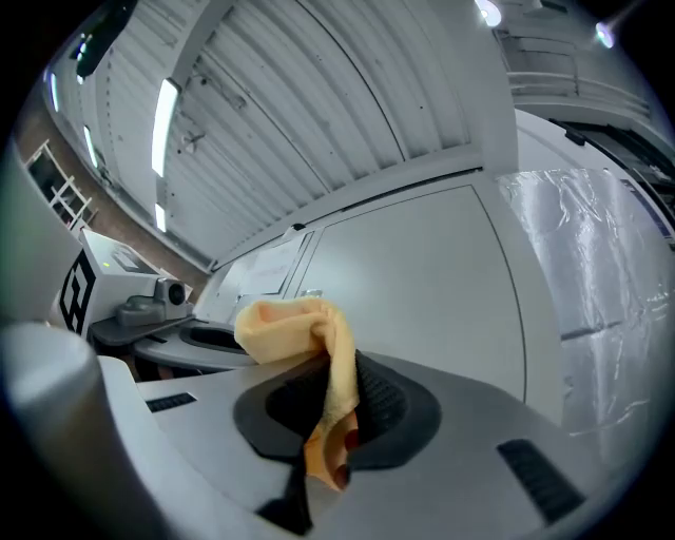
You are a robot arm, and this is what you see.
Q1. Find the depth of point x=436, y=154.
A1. about 87.0 centimetres

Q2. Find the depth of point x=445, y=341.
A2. about 10.3 centimetres

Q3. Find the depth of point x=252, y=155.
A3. about 123.8 centimetres

